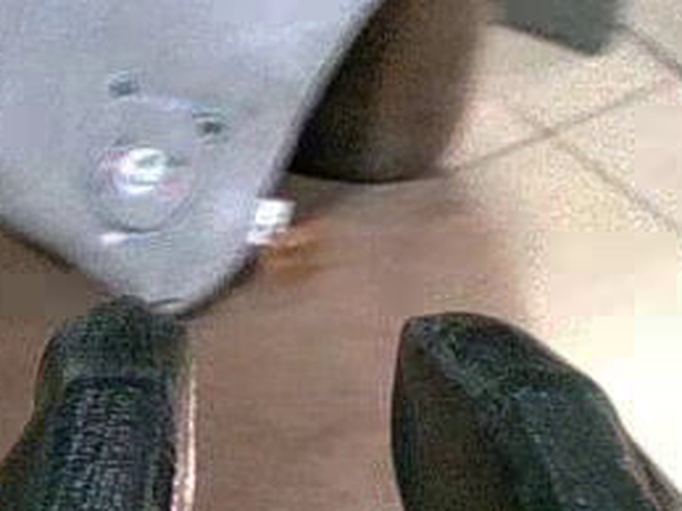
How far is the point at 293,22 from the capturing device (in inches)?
22.41

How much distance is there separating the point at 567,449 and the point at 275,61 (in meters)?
0.506

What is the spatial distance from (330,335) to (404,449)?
19.28 inches

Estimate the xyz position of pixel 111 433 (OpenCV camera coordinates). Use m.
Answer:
(-0.015, 0.011, 0.068)

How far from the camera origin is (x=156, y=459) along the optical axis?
2.68 inches

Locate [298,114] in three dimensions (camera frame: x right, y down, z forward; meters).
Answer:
(-0.024, -0.076, 0.583)

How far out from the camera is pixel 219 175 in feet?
1.820

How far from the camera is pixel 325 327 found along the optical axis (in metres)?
0.593

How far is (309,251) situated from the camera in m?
0.631

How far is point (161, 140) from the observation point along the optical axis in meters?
0.541

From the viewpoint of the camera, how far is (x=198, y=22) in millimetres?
550

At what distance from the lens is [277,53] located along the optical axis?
0.563 meters

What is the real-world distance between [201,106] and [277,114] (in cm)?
4.4

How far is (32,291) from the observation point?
601mm

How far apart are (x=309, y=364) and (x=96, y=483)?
0.510 m

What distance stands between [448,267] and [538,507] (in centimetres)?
59.7

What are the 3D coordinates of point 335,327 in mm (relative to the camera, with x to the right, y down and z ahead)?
(-4, 40, 595)

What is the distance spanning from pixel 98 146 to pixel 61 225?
4.8 cm
